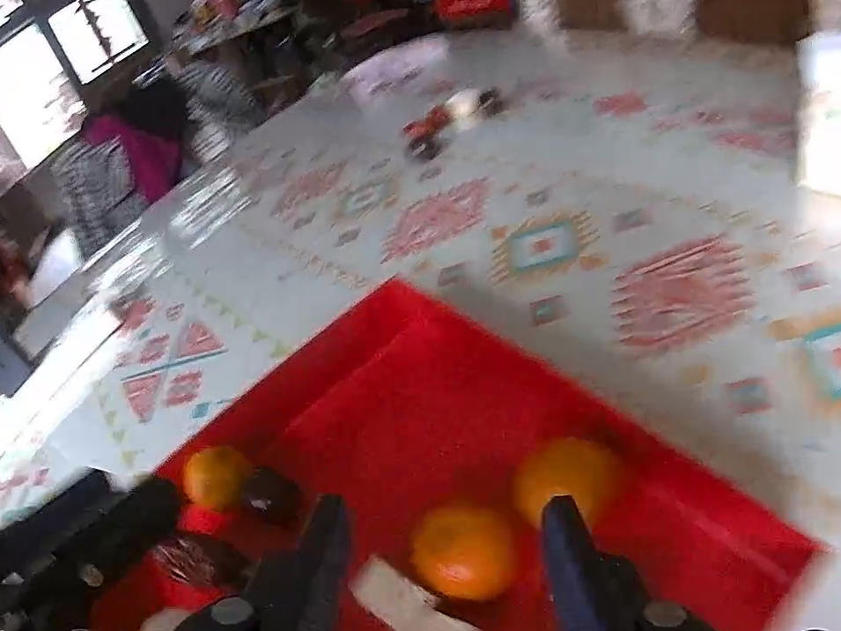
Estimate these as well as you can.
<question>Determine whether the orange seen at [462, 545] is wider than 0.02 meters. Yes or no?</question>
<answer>Yes.</answer>
